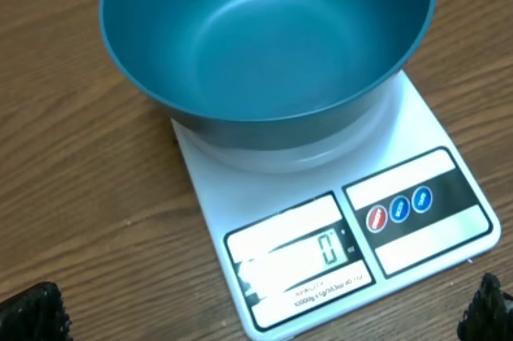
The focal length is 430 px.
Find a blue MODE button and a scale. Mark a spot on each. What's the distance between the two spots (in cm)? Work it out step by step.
Blue MODE button: at (421, 201), depth: about 23.8 cm
Scale: at (345, 215), depth: about 23.7 cm
Offset across the image: about 4.4 cm
Depth offset = 23.8 - 23.7 = 0.1 cm
Straight-line distance = sqrt(offset across the image^2 + depth offset^2) = sqrt(4.4^2 + 0.1^2) = 4.4 cm
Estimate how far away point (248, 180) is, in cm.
24.8
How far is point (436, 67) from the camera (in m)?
0.301
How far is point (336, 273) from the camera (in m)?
0.226
